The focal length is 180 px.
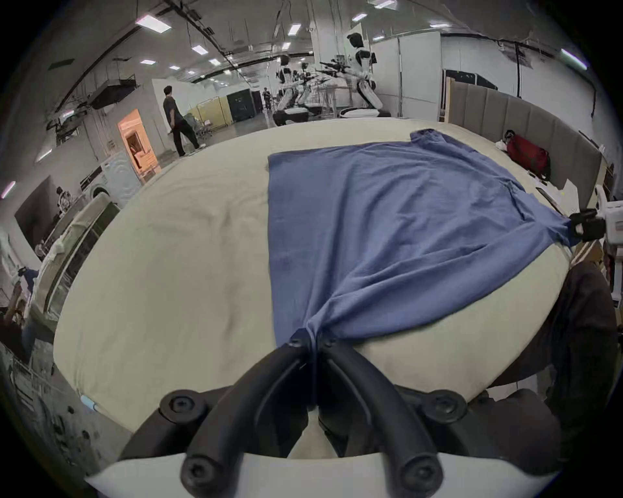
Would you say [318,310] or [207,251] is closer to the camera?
[318,310]

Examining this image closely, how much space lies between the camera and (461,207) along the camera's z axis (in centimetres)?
22.1

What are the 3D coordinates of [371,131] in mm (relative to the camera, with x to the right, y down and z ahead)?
(222, -441, 576)

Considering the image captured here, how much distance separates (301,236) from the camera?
0.216 metres

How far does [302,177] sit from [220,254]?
0.200 m

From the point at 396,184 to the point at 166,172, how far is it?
3.279ft

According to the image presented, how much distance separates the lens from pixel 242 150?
1.923 feet

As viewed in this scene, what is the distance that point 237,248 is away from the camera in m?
0.216

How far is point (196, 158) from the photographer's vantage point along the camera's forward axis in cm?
70.6

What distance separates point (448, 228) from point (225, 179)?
453mm

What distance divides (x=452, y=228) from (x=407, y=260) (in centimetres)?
10.4

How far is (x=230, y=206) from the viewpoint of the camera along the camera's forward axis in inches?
11.43

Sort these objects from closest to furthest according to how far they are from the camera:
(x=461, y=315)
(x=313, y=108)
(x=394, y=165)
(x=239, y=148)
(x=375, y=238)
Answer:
1. (x=461, y=315)
2. (x=375, y=238)
3. (x=394, y=165)
4. (x=239, y=148)
5. (x=313, y=108)

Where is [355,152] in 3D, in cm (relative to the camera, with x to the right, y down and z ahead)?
(10.1, -22.6, 38.2)

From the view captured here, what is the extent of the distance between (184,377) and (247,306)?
9.7 centimetres

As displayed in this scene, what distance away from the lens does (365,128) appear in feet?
2.047

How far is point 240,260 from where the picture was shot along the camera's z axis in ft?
0.662

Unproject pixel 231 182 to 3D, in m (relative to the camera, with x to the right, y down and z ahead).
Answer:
(-0.178, -0.150, 0.369)

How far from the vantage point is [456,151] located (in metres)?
0.348

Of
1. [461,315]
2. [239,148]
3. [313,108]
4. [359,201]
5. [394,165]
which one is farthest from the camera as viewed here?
[313,108]

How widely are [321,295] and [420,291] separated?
0.087 metres

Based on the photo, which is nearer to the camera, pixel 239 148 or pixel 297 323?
pixel 297 323

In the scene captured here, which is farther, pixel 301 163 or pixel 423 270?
pixel 301 163
